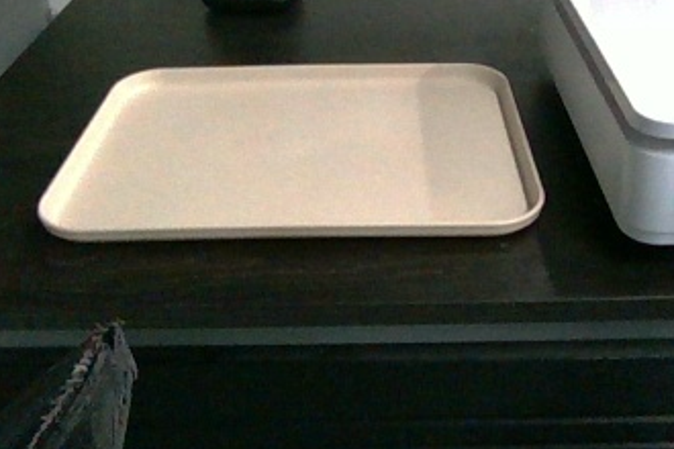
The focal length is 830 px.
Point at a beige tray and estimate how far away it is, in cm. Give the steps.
Location: (397, 150)
Edges: (69, 155), (528, 147)
Size in pixels = sqrt((528 - 69)^2 + (155 - 147)^2) = 459 px
Actual size ≈ 30.0 cm
Distance from the camera = focal length * actual size / size in pixels = 830 * 30.0 / 459 = 54.2 cm
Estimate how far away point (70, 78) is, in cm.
67.2
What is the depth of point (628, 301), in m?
0.42
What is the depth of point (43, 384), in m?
0.09
